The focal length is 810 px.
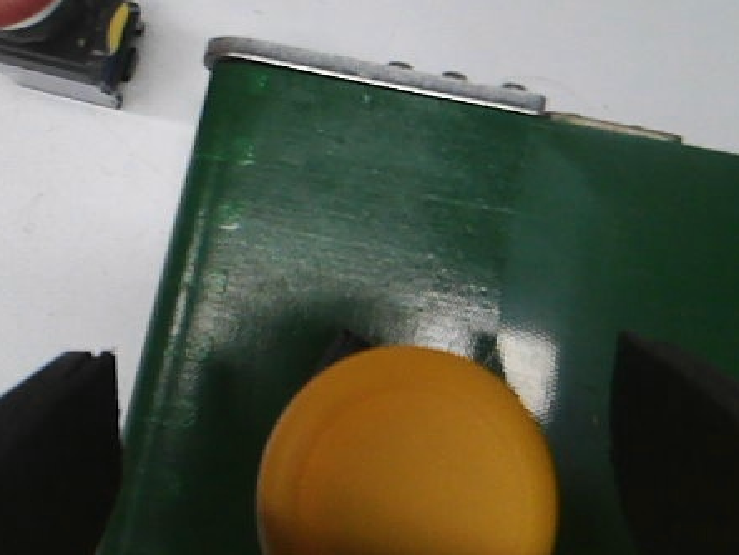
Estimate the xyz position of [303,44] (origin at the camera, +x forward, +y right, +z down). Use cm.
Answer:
(25.7, -2.1, -7.5)

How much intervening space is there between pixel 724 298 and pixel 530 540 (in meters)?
0.097

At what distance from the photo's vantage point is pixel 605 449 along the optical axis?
180mm

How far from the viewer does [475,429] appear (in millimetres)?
115

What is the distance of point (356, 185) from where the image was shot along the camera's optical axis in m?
0.184

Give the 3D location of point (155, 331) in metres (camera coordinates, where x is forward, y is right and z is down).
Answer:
(0.183, -0.048, 0.012)

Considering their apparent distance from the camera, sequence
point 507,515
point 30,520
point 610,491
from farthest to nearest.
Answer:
point 610,491 > point 507,515 > point 30,520

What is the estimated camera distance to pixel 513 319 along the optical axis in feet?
0.601

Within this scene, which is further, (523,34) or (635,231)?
(523,34)

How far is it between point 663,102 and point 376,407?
7.39 inches

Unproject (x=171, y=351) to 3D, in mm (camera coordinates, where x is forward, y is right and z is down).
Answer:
(181, -43, 16)

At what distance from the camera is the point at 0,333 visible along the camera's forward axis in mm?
245

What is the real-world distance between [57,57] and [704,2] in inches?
7.96

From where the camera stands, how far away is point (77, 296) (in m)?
0.247

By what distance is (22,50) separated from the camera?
0.700ft

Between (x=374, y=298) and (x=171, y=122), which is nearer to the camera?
(x=374, y=298)

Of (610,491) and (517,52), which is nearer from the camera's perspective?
(610,491)

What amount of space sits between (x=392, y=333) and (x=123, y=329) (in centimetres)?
10.2

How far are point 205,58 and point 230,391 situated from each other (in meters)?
0.078

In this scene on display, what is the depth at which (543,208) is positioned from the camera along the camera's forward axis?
0.185m

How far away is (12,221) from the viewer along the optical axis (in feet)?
0.813

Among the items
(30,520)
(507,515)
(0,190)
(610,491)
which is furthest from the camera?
(0,190)

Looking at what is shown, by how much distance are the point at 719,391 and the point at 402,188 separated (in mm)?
101
